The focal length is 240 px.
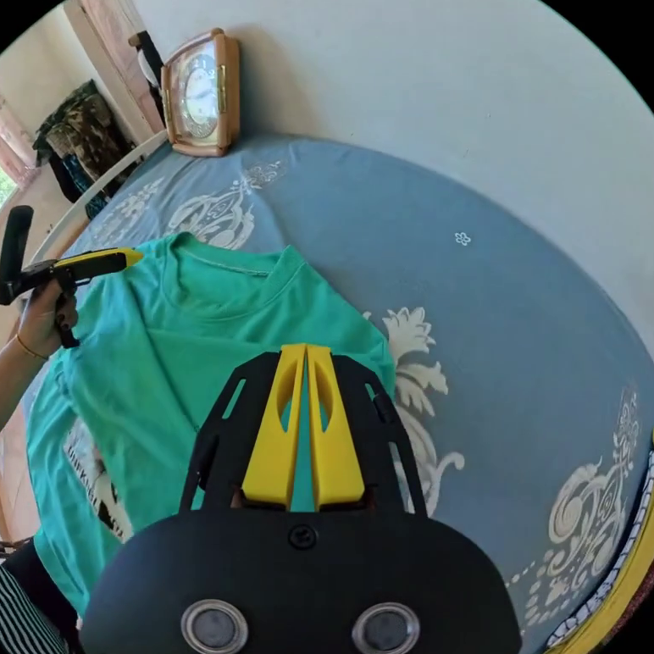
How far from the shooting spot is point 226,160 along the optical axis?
1.682 feet

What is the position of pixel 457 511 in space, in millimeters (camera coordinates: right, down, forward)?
(139, 180, 174)

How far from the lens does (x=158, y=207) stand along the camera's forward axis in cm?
47.3

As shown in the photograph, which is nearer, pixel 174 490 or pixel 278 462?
pixel 278 462

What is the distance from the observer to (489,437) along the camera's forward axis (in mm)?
203

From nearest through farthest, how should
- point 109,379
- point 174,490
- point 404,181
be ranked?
point 174,490, point 109,379, point 404,181

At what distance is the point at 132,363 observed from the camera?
0.267 m

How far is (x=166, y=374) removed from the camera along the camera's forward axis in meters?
0.257

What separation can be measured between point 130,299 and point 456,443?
1.673ft

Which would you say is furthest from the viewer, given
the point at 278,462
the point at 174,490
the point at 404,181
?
the point at 404,181

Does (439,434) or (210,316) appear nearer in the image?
(439,434)

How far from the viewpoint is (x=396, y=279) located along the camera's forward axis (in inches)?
11.50

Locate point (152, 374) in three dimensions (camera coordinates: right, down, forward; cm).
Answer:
(-23.1, 5.7, 25.5)

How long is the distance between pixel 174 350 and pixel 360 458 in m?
0.296

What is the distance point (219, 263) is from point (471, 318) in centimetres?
35.7

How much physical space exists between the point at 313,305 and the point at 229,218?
0.264m

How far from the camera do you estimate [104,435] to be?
0.711 feet

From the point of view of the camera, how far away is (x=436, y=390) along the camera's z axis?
0.232m

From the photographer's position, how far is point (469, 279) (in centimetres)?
28.1

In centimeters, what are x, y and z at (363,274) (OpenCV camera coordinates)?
(4.7, -6.7, 30.0)

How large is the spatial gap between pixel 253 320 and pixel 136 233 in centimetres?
46.8

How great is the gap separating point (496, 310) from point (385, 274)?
150mm
